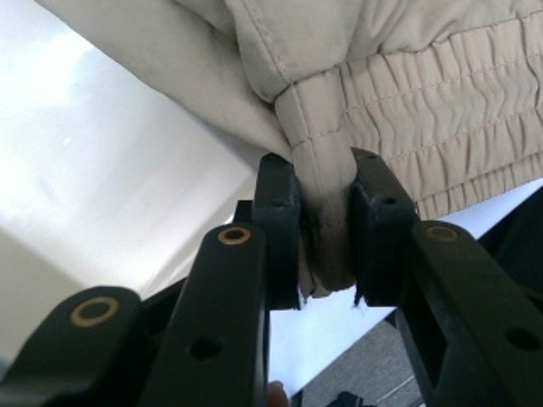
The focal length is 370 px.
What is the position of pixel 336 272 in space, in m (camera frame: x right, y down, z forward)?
(0.018, 0.019, 0.100)

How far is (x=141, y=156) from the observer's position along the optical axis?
248 millimetres

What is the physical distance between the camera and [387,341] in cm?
110.0

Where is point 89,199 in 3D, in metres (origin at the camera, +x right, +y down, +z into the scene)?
(-0.124, -0.003, 0.260)

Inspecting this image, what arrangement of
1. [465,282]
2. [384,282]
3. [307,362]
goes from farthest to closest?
1. [307,362]
2. [384,282]
3. [465,282]

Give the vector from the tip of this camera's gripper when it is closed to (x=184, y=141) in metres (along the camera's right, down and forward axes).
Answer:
(-0.069, -0.036, 0.136)

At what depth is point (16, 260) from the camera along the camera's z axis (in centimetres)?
27.9

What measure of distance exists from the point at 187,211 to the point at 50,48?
127 millimetres

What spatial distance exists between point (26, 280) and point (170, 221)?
0.397 ft

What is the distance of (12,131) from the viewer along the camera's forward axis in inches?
9.75

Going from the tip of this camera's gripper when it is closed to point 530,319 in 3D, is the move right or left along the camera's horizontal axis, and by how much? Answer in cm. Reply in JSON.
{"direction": "right", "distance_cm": 2.6}

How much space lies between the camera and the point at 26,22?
0.740 feet

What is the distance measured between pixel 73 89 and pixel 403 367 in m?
1.201

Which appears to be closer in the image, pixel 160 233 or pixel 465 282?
pixel 465 282

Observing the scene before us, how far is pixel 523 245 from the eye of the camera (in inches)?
12.59

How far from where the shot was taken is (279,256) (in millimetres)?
85

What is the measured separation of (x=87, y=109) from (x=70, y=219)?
0.079m

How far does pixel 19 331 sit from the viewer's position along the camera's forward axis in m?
0.298

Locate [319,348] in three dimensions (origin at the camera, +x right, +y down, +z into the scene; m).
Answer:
(0.039, 0.117, 0.293)

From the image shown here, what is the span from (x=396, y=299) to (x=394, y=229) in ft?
0.061

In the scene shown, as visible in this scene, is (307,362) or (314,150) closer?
(314,150)

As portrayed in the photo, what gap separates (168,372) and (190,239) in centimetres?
22.3

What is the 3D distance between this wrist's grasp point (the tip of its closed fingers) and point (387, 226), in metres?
0.031

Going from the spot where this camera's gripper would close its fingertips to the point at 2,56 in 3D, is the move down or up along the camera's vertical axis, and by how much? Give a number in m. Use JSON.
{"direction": "up", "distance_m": 0.084}

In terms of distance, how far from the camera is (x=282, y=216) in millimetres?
82

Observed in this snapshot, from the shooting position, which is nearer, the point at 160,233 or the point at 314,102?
the point at 314,102

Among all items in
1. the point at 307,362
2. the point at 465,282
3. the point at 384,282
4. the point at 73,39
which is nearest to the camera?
the point at 465,282
